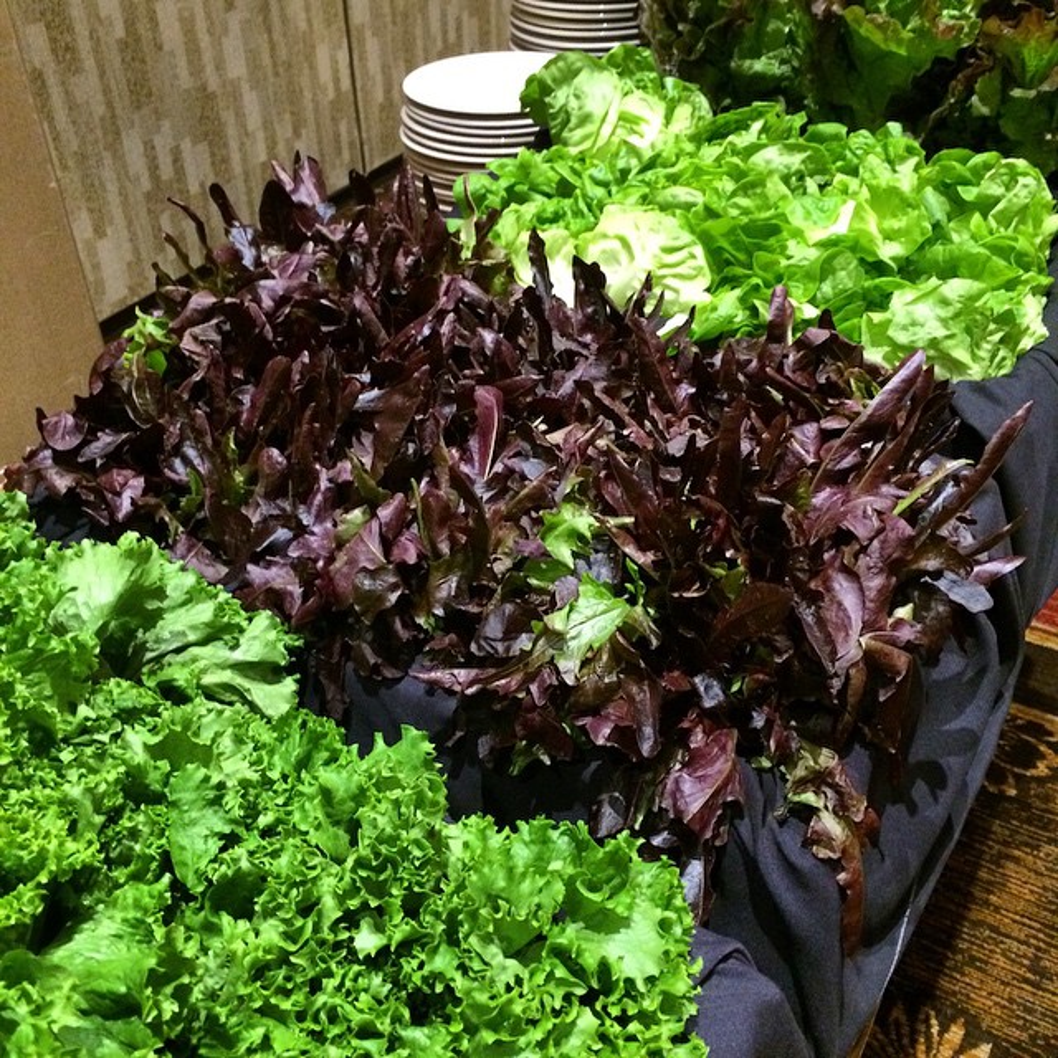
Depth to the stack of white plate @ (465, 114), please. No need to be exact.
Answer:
Approx. 75 in.
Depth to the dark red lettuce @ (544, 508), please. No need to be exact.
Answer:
Approx. 52 in.
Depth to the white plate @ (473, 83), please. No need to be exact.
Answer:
Approx. 79 in.
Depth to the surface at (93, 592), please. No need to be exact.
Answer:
Approx. 50 in.
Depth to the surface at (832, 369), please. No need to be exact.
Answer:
Approx. 56 in.
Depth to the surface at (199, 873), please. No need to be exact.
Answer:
Approx. 46 in.
